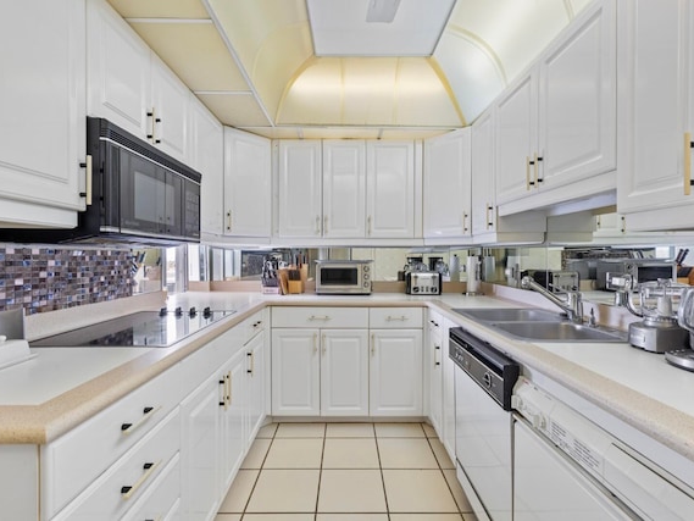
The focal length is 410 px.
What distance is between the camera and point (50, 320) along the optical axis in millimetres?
1594

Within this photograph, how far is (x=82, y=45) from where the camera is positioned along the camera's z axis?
1414 mm

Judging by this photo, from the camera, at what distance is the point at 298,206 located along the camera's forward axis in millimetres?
3229

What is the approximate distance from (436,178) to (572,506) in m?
2.46

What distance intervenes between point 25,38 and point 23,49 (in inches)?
1.4

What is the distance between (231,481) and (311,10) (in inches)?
103

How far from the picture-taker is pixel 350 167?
3.23 m

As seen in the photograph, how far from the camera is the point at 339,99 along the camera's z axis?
3.05m

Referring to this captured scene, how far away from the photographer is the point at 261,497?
2037mm

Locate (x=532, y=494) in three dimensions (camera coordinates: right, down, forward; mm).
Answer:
(570, 720, 1249)

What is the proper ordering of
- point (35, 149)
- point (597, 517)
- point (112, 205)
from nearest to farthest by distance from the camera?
point (597, 517) < point (35, 149) < point (112, 205)

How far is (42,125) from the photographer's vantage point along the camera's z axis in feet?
3.96

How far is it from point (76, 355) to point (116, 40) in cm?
125

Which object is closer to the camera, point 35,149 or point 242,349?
point 35,149

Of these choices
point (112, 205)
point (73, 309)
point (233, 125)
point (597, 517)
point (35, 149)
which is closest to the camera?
point (597, 517)

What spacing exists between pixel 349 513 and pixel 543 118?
2048mm

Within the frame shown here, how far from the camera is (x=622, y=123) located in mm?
1350

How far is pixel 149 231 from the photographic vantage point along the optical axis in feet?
5.51

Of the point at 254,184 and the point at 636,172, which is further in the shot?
the point at 254,184

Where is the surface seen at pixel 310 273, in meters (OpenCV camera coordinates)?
(-0.32, 0.12, 3.50)

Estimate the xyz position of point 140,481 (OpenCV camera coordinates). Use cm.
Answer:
(-55, 59, 108)

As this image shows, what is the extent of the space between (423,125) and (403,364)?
1759 millimetres

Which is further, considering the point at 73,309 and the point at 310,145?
the point at 310,145
